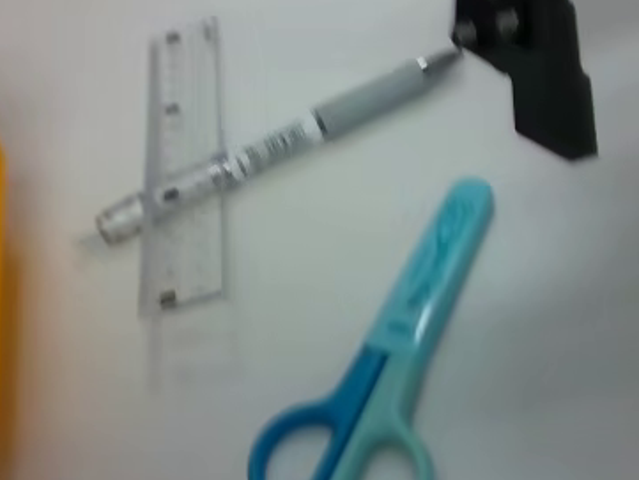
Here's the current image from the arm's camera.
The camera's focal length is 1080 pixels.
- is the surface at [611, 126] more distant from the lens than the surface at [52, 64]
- no
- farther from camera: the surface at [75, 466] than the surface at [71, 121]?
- no
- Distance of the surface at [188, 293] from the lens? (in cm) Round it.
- 33 centimetres
